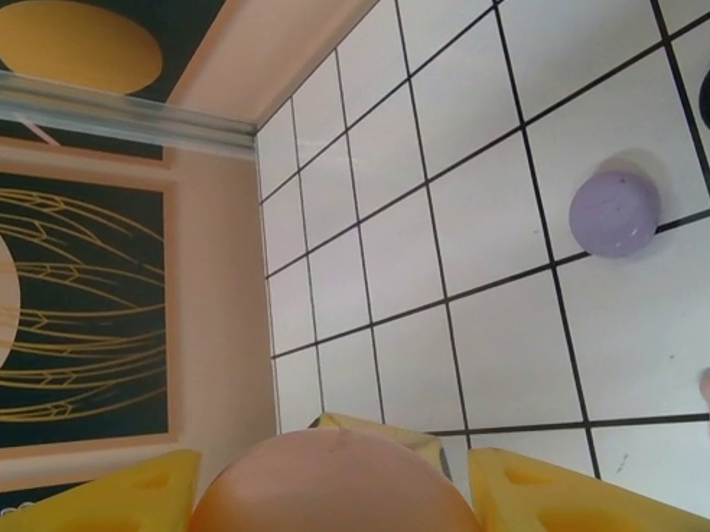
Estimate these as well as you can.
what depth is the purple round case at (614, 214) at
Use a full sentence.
The distance between the lens and the purple round case at (614, 214) is 0.322 m.
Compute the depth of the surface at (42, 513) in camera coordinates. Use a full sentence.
The scene depth at the surface at (42, 513) is 0.068 m.
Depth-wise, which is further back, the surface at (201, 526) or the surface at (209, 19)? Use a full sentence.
Of the surface at (201, 526) and the surface at (209, 19), the one with the larger depth is the surface at (209, 19).
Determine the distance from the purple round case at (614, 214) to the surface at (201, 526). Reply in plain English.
Straight-line distance, the purple round case at (614, 214) to the surface at (201, 526): 0.298 m.
